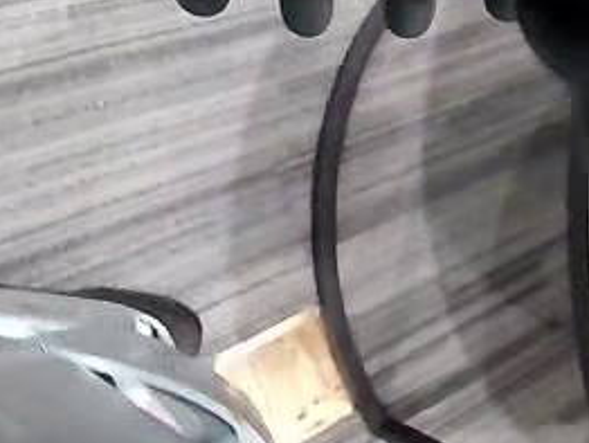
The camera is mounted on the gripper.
distance from camera to the surface at (381, 154)? A rough figure will do.
69 centimetres
The surface at (551, 133) vs the surface at (255, 351): is the first one nearer the camera? Write 1 for yes and 0 for no.
0
Give me the range from the camera to the surface at (385, 302). A rough figure will do.
69 centimetres
Where along the depth axis is the surface at (315, 97), counting from the camera? A rough figure will do.
67 centimetres
What's the distance from my viewpoint to the surface at (417, 97)? A rough figure will do.
71 centimetres
Say the depth of the surface at (385, 387). A rough figure will do.
69 centimetres
